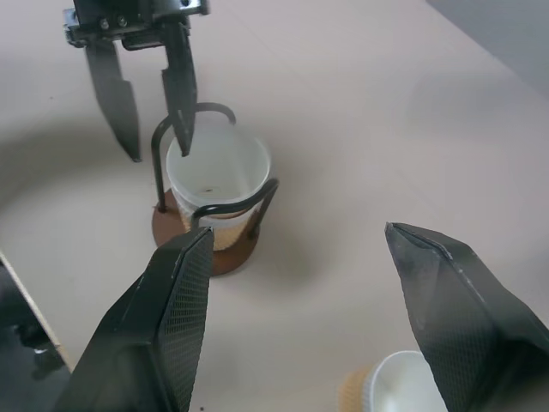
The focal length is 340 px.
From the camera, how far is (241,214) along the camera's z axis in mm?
255

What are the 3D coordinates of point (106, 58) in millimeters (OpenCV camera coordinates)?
(-97, -87, 199)

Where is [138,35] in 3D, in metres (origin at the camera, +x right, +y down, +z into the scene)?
(-0.077, -0.100, 0.197)

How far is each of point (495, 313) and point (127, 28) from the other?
21.4 centimetres

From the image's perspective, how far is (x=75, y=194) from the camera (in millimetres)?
324

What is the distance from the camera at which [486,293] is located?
2.52 inches

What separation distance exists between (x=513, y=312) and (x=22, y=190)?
38.2 cm

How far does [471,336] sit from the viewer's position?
64mm

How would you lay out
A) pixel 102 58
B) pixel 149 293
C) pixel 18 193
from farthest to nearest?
1. pixel 18 193
2. pixel 102 58
3. pixel 149 293

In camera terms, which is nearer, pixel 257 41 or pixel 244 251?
pixel 244 251

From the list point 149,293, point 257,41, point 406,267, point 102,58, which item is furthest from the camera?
point 257,41

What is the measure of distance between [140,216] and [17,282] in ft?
0.37

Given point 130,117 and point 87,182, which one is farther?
point 87,182

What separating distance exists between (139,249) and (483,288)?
11.60 inches

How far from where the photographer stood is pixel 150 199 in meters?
0.34

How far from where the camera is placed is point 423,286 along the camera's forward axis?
3.16 inches

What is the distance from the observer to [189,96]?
21.1 cm

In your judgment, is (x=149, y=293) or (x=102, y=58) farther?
(x=102, y=58)

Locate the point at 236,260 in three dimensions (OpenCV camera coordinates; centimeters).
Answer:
(-3.2, 5.2, 32.3)

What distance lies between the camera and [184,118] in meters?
0.21

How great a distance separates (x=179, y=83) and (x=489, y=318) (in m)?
0.20

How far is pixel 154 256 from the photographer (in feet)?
0.26
